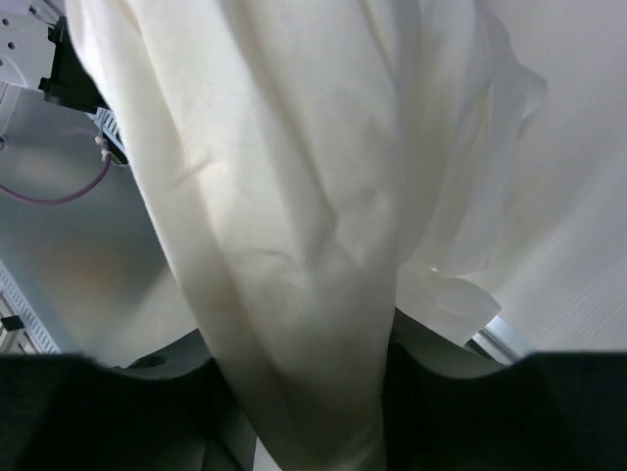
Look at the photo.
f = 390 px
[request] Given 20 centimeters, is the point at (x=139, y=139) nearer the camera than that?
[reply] yep
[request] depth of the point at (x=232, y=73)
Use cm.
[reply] Close to 6.6 centimeters.
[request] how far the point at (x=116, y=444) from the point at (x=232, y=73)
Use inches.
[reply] approx 2.3 inches
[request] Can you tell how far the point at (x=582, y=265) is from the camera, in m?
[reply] Somewhere near 0.314 meters.
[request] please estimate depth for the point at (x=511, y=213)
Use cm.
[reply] Roughly 33.5 centimeters from the viewpoint.
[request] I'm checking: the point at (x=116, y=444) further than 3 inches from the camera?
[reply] nope
